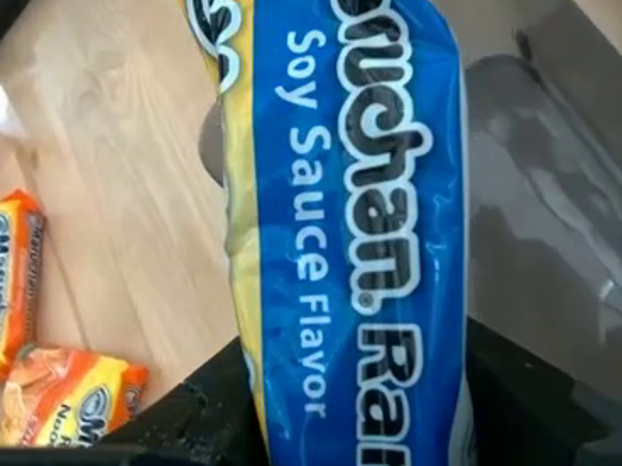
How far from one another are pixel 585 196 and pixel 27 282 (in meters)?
0.353

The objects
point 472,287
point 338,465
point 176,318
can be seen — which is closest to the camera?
point 338,465

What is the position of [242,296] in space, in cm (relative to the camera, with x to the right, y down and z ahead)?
(-0.8, 0.8, 6.7)

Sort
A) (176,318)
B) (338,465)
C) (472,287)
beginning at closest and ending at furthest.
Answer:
(338,465), (472,287), (176,318)

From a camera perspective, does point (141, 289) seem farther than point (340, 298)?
Yes

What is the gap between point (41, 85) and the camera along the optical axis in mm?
453

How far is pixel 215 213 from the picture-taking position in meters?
0.324

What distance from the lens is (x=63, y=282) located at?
0.384m

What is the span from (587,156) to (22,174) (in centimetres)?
40.8

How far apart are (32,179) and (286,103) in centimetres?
42.4

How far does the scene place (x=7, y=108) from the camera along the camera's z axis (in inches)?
18.63

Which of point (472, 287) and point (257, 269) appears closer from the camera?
point (257, 269)

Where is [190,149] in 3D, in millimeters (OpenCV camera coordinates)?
(-77, -53, 346)

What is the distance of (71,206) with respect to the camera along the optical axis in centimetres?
39.7

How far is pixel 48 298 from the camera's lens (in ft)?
1.276

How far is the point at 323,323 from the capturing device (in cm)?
6.4

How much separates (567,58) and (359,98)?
0.207 m

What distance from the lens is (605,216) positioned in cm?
21.8

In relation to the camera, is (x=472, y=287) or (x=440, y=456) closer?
(x=440, y=456)

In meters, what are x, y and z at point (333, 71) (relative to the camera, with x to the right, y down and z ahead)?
(0.003, -0.019, 0.066)

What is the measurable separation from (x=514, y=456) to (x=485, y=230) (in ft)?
0.593

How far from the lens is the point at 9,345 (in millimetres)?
360
